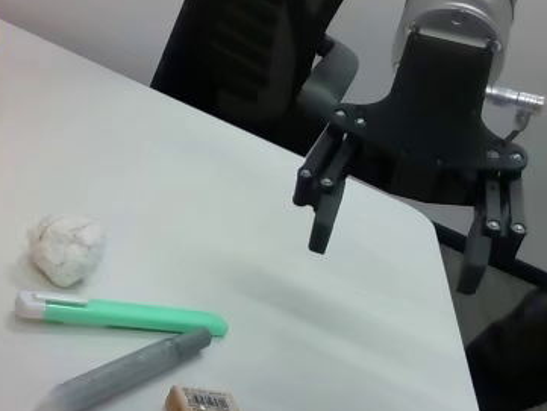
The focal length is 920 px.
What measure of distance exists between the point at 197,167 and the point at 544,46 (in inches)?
84.04

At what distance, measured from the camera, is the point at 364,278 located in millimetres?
671

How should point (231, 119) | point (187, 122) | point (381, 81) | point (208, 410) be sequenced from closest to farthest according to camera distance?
point (208, 410), point (187, 122), point (231, 119), point (381, 81)

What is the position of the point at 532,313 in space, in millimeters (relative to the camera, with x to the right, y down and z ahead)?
(407, 171, 1494)

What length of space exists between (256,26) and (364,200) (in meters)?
0.96

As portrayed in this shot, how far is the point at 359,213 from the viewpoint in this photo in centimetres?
78.1

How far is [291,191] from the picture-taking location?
0.75m

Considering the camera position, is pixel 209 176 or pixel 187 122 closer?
pixel 209 176

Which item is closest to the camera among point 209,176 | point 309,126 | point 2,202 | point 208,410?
point 208,410

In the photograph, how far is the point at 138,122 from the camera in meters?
0.74

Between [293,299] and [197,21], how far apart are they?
122.0 centimetres

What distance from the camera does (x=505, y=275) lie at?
3172mm

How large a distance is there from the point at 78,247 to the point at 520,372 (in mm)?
1194

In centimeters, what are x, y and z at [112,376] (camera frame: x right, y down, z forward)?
(-7.4, 7.9, 41.7)

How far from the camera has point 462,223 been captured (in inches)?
122.79

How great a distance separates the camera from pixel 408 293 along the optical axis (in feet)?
2.23

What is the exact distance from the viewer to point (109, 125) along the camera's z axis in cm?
71.0

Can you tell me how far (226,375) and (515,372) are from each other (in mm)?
1150

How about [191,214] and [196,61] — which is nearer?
[191,214]

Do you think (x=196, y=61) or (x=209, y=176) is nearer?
(x=209, y=176)

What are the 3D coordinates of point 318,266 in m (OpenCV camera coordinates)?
(0.032, 0.043, 0.655)

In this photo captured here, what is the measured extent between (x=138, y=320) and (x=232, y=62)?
1.28m

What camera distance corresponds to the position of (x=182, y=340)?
18.48 inches
